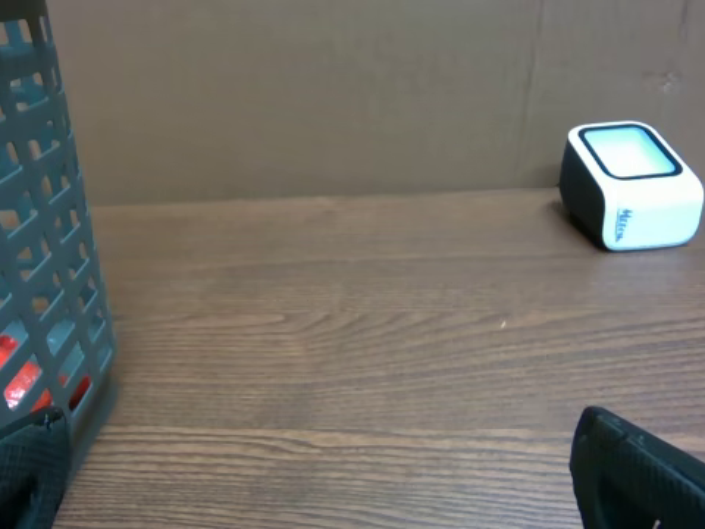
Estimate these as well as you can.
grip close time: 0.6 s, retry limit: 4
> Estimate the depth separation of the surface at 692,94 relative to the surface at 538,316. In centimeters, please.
About 16.7 cm
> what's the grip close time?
0.6 s
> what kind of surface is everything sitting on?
it's a brown surface with a wood grain look.
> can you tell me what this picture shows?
a wood-grain surface with a blue-grey lattice basket on the left, a small white and black device at the back right, and dark gripper fingers at the bottom edges.
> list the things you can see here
a lattice basket with something red inside, a white and black boxy device, gripper fingers
